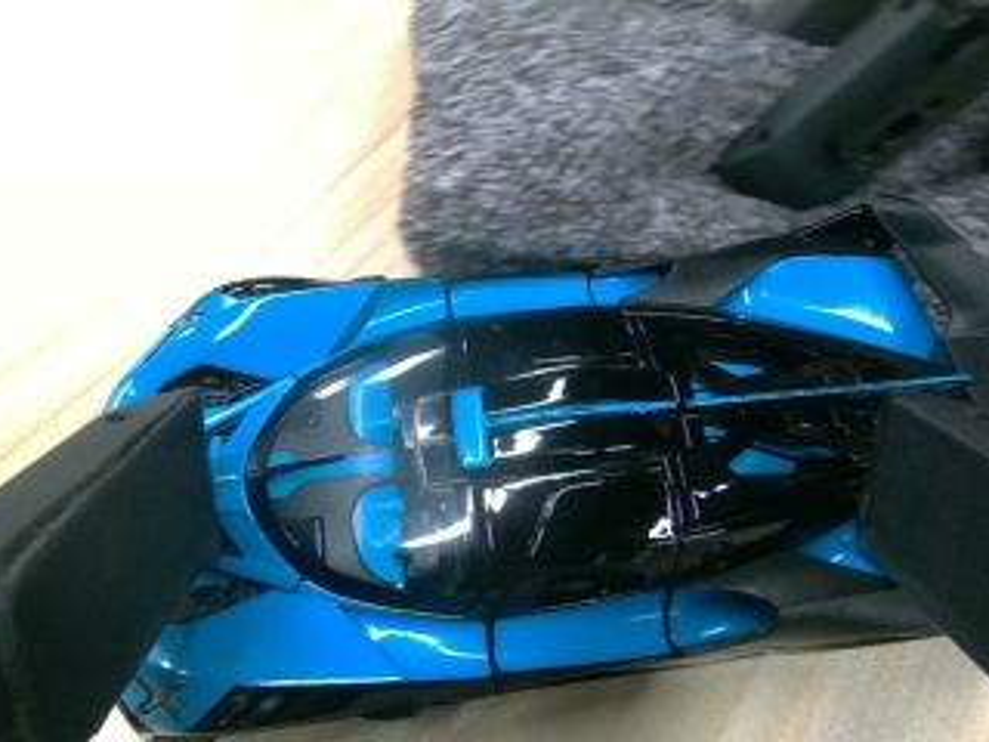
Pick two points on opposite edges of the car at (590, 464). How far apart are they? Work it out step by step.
Physical size ≈ 6.1 cm
Edges: (567, 273), (617, 672)
Size in pixels = √((617 − 567)² + (672 − 273)²) = 402 px
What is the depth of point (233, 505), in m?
0.088
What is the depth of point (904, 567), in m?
0.077
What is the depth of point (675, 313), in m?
0.103
